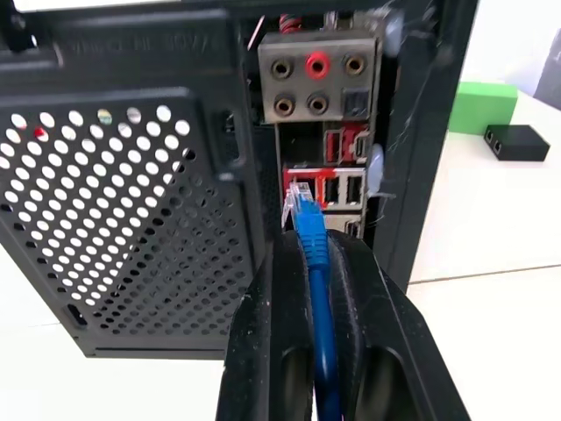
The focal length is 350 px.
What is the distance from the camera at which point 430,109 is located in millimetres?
118

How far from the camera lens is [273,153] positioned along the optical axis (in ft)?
0.430

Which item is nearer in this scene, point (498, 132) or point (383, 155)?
point (383, 155)

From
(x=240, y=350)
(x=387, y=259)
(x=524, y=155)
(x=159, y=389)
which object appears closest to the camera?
(x=240, y=350)

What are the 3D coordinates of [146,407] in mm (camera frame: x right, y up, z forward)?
(-73, -111, 193)

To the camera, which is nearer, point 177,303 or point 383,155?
point 383,155

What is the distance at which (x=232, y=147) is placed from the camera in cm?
13.0

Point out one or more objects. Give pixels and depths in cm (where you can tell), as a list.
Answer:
- port strip (326,189): 14.1 cm
- blue ethernet cable (308,230)

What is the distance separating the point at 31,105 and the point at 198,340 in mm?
145

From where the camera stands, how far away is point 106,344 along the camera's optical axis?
20.7cm

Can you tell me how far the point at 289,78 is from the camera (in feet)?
0.375

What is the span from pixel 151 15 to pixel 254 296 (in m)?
0.088

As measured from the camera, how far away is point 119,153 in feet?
0.424

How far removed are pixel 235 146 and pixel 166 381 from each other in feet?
0.508

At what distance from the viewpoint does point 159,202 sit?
0.470 feet

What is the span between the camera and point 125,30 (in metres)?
0.105

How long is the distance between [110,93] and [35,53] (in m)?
0.024

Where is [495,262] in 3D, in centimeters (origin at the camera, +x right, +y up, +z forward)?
(16.6, -3.9, 25.9)
